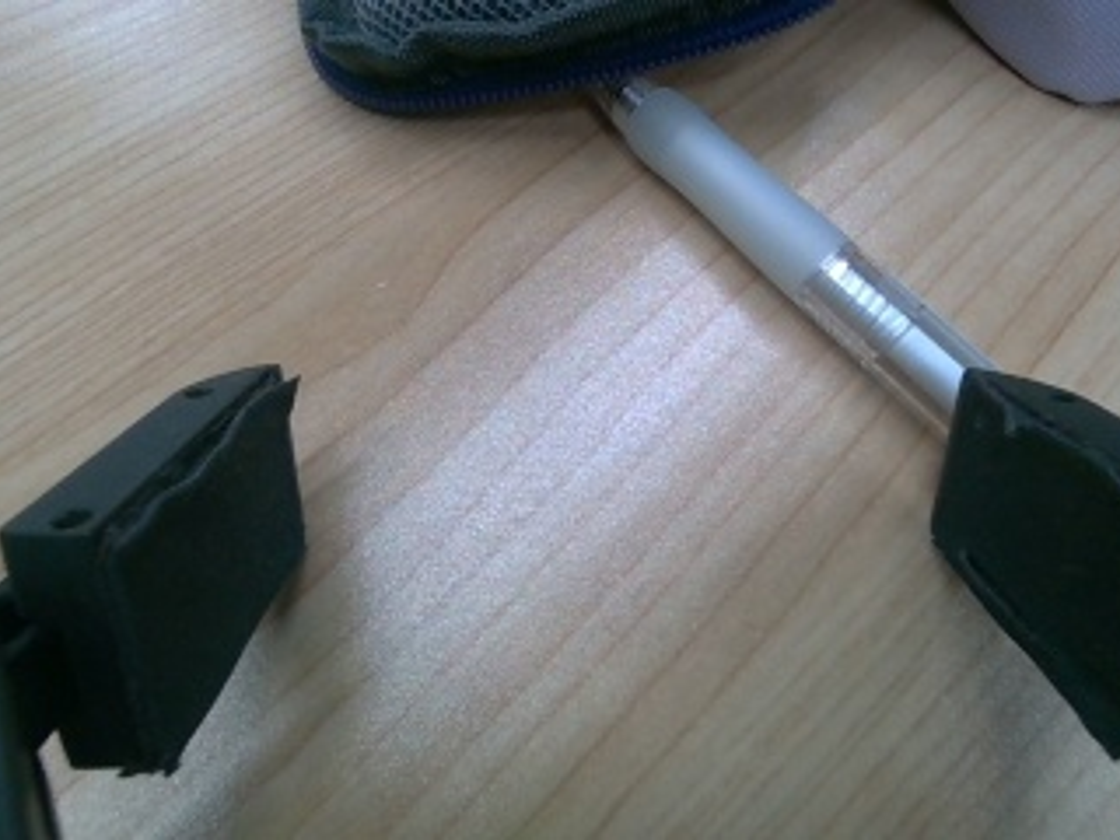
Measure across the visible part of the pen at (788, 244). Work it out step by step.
Real size ≈ 1.1 cm
Edges: (763, 273), (816, 213)
Apparent size = √((816 - 763)² + (273 - 213)²) = 80 px
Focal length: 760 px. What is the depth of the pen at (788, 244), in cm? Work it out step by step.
Distance = focal length × real size / apparent size = 760 × 1.1 / 80 = 10.5 cm
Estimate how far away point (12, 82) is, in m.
0.13
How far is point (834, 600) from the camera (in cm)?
9.7
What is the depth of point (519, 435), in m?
0.11
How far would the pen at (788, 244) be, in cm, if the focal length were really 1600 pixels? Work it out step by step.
Distance = focal length × real size / apparent size = 1600 × 1.1 / 80 = 22.0 cm
